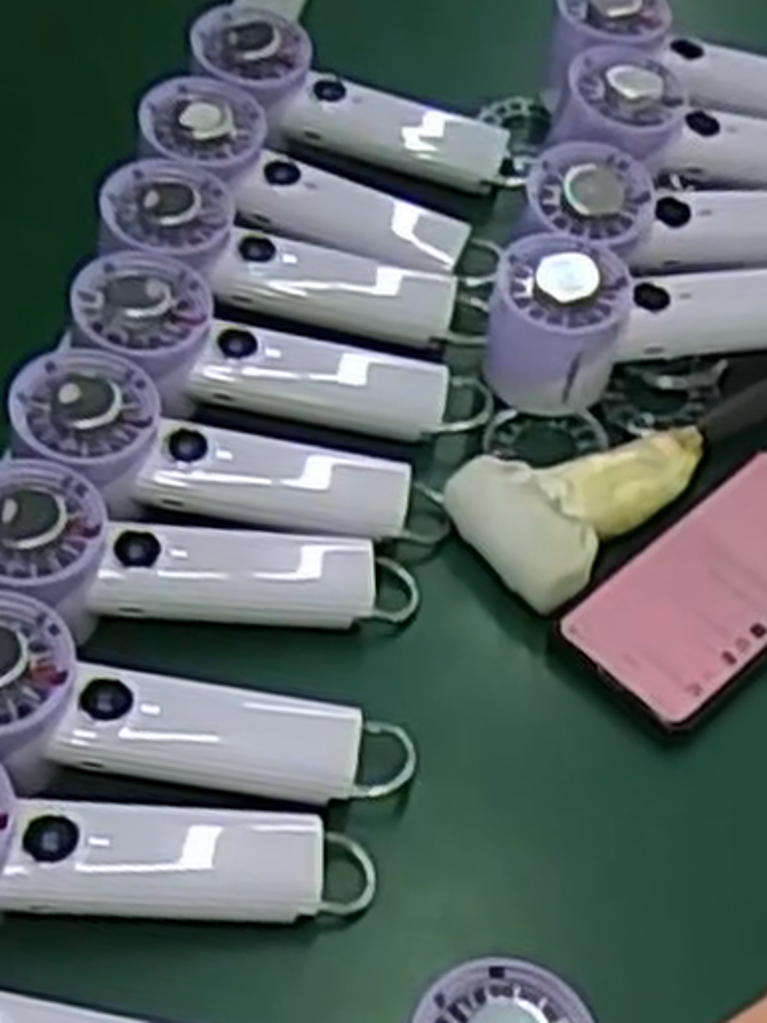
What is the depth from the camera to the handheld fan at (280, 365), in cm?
72.8
